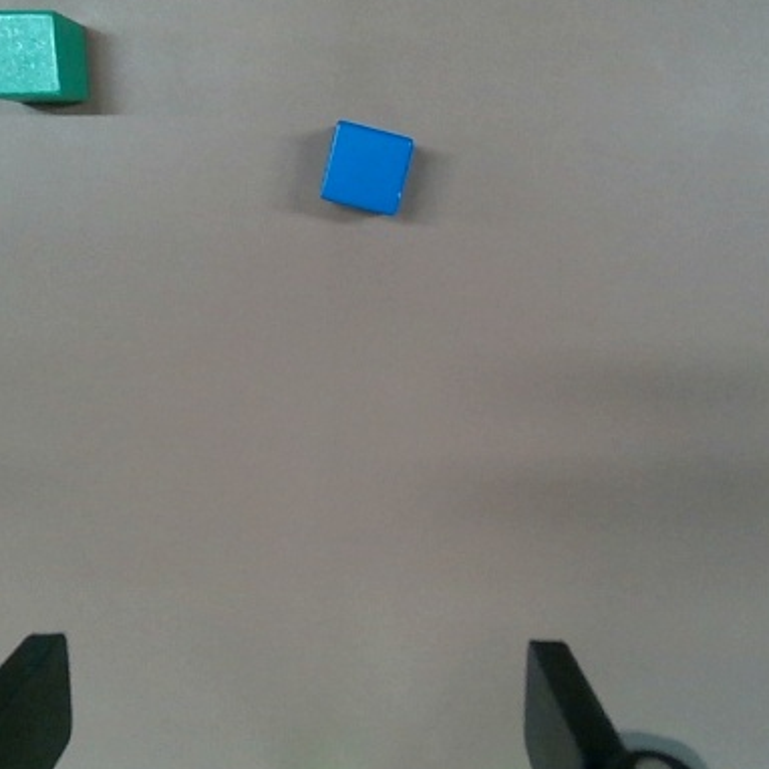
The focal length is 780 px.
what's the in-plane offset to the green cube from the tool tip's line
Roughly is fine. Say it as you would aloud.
left by one hundred eighty-five millimetres, up by two hundred seventeen millimetres
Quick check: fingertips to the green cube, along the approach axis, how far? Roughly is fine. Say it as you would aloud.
three hundred thirty-nine millimetres
